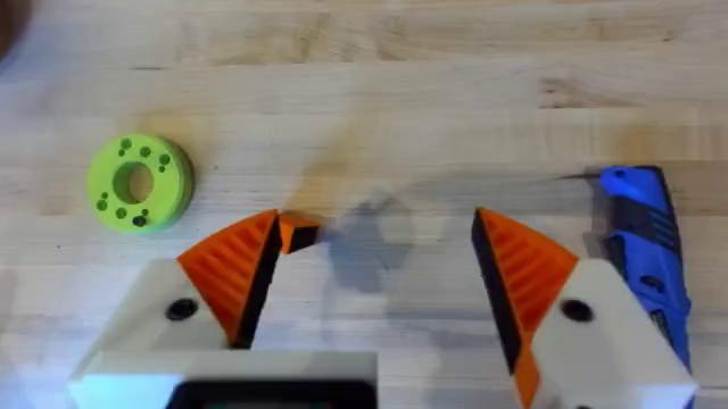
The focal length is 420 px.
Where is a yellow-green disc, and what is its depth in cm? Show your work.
Position in the image: (138, 149)
Endpoints: (88, 182), (192, 182)
Size in the image = 192 - 88 = 104 px
Physical size ~ 9.2 cm
Depth = focal length * physical size / size in the image = 420 * 9.2 / 104 = 37.2 cm
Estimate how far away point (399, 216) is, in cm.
36.4
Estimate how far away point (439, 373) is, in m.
0.356
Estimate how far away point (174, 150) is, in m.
0.367
